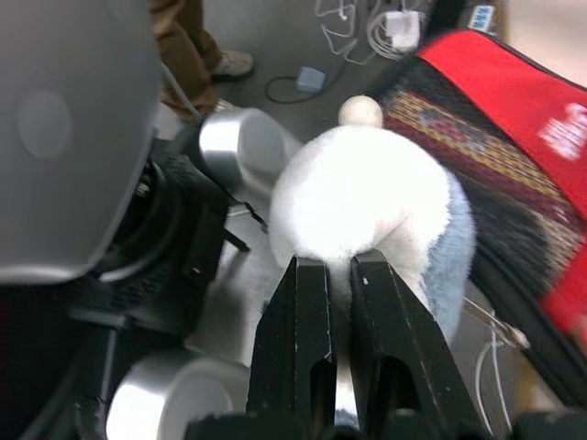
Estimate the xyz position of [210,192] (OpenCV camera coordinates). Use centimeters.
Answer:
(-6.9, -2.4, 31.8)

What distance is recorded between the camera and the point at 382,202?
3.69 inches

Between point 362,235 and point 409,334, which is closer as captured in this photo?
point 409,334

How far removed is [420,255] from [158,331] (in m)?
0.240

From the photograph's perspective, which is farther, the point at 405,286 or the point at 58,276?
the point at 58,276

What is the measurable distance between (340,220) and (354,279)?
0.015 meters

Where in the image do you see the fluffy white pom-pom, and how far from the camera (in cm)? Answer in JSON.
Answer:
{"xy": [358, 192], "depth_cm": 9.1}

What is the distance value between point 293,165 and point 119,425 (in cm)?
24.9

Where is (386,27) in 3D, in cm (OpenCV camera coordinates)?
(34.3, -67.9, 126.7)

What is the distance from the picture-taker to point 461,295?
112mm

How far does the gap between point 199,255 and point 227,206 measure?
65 millimetres

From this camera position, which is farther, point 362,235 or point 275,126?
point 275,126

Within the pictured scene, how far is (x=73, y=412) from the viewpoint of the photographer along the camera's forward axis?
262 mm

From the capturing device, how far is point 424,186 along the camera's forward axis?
0.344 feet

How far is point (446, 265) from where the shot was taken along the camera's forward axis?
0.348 feet

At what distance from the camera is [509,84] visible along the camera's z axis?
18.1 centimetres

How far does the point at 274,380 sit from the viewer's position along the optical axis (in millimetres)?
58

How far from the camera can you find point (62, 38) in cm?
11.5
